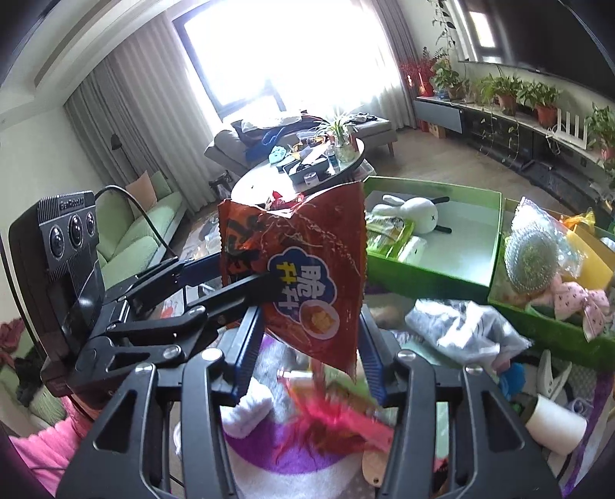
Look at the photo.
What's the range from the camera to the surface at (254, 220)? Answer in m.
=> 0.137 m.
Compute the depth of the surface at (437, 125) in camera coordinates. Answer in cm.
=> 176.9 cm.
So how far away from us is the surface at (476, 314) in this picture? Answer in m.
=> 0.167 m.
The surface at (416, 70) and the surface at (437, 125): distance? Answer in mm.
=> 570 mm.
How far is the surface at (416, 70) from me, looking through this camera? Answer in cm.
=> 151.9 cm.
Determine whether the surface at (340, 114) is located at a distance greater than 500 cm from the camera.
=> No.
